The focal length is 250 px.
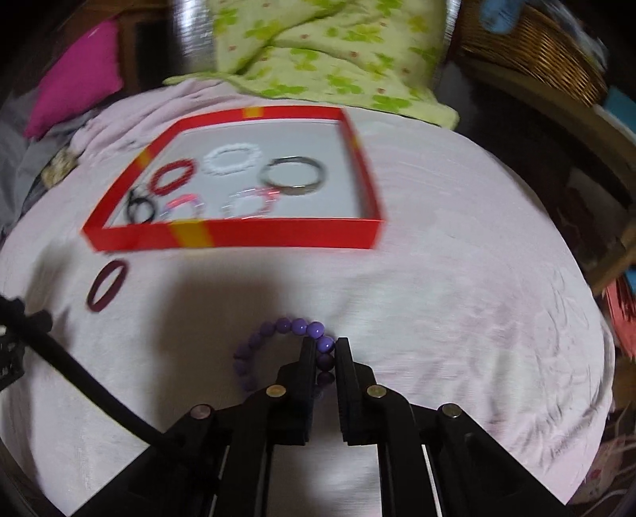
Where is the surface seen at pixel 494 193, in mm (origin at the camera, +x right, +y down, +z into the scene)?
(267, -135, 292)

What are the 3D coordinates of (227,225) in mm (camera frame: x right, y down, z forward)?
(-64, -36, 152)

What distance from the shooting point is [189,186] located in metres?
0.207

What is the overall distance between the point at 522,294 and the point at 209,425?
27.2cm

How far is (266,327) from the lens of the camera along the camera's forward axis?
140 millimetres

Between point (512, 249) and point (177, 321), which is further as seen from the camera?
point (512, 249)

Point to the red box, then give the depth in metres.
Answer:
[239,237], 0.163 metres

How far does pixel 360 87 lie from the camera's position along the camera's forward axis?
19.70 inches

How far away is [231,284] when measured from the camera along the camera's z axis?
0.514 ft

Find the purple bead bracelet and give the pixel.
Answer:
(278,342)

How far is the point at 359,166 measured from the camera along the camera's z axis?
22.9 cm

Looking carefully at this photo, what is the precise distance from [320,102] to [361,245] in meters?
0.464

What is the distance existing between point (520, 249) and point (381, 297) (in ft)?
0.718

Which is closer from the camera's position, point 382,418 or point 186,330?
point 382,418

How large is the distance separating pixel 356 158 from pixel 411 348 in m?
0.203

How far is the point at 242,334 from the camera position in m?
0.139

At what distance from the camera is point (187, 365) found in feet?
0.404

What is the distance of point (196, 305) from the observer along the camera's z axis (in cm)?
14.6
